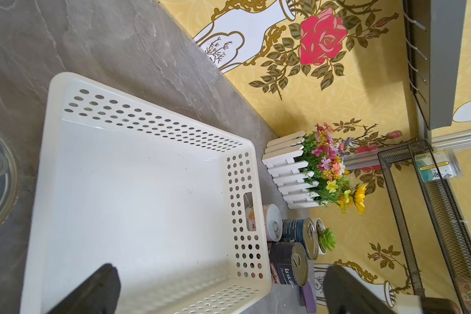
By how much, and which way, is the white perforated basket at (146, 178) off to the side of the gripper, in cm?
10.8 to the left
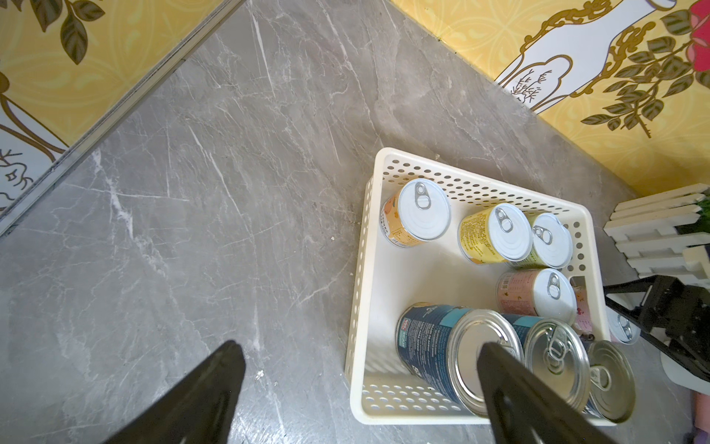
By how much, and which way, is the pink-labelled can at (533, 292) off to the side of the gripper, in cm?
23.6 to the right
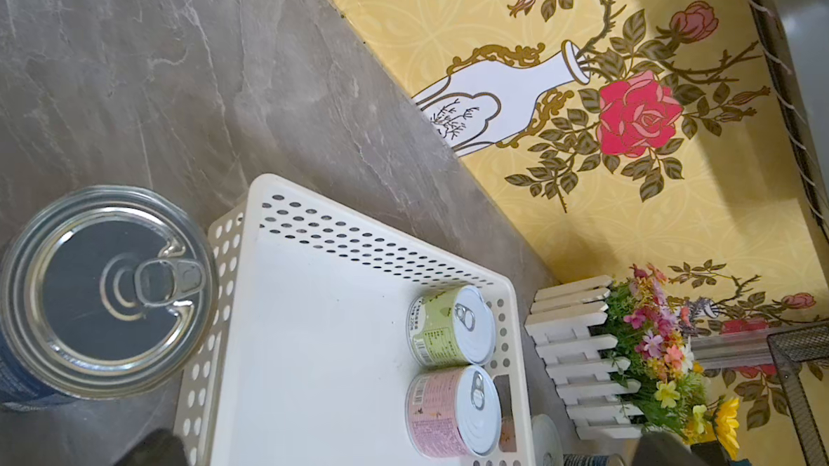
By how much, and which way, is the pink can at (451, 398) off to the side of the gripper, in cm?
4.7 to the right
